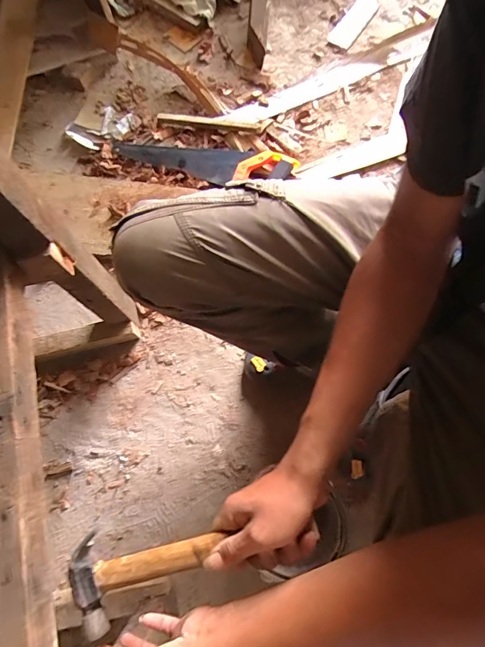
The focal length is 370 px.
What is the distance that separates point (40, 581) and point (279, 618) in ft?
0.744

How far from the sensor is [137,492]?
0.695 metres

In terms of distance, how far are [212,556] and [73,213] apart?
75.0 centimetres

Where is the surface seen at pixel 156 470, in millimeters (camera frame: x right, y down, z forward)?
(-162, 277, 704)

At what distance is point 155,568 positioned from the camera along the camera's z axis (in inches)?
14.19

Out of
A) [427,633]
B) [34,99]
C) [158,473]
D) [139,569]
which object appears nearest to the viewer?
[427,633]

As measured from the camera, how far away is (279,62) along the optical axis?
99.3cm

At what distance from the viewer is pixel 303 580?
321 millimetres

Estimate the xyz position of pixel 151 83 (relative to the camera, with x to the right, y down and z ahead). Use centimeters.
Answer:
(-24.1, -63.0, 98.0)

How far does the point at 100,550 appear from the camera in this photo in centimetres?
67.1

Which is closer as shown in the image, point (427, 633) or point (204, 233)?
point (427, 633)

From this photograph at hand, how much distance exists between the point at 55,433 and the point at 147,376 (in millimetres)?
205

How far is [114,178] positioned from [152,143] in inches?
5.71

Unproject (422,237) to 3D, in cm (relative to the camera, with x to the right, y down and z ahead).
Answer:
(15.8, -7.5, 32.6)

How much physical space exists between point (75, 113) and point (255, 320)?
824 millimetres

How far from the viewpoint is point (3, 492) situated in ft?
1.172

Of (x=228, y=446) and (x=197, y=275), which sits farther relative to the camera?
(x=228, y=446)

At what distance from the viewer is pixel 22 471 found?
0.367 metres

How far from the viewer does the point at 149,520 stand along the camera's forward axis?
68.0cm

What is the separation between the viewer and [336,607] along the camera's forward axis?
0.937 feet

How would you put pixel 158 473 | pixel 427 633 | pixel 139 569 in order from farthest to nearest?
1. pixel 158 473
2. pixel 139 569
3. pixel 427 633

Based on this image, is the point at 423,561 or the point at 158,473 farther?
the point at 158,473

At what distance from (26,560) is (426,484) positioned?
38.6 centimetres
